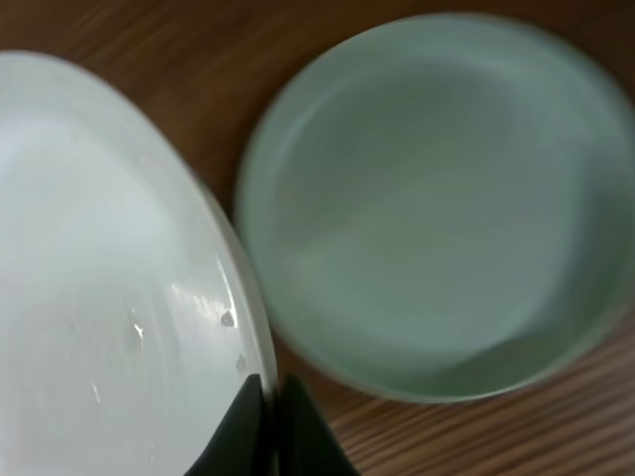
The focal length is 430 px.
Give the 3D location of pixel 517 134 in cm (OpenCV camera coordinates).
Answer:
(9.9, -5.2, 22.5)

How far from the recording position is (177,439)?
0.395ft

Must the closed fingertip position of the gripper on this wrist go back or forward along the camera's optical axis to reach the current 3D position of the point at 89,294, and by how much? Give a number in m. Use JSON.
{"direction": "forward", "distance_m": 0.029}

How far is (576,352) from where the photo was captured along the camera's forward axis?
217mm

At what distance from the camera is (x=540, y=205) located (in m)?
0.222

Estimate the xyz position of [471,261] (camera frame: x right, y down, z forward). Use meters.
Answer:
(0.077, 0.012, 0.226)

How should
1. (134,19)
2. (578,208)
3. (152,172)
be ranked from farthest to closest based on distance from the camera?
(134,19) > (578,208) > (152,172)

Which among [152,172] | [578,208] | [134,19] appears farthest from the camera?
[134,19]

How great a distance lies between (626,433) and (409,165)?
0.162m

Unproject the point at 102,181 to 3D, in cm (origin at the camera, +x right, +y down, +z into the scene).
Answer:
(-6.1, -1.6, 11.5)

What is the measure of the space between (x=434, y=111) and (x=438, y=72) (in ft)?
0.069

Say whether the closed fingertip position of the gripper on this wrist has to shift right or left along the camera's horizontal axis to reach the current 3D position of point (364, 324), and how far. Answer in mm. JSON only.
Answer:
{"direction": "right", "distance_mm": 34}

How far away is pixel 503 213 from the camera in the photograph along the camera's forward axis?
0.736ft

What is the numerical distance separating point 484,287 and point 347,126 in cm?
11.0

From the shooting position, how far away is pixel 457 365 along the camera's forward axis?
22.4cm

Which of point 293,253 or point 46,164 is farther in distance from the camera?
point 293,253

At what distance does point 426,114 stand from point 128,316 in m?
0.180

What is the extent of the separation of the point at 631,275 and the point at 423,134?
11.7 cm

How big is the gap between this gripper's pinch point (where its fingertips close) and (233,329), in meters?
0.022

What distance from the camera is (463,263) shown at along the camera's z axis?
0.226 metres

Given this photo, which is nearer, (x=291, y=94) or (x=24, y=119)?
(x=24, y=119)

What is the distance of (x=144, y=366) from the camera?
0.398 ft

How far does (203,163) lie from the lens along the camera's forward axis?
247 mm

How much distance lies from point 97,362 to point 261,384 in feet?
0.234

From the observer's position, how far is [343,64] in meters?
0.235

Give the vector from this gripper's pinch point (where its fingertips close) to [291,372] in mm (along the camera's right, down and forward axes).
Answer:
(-5, 39, 142)

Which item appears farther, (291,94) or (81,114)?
(291,94)
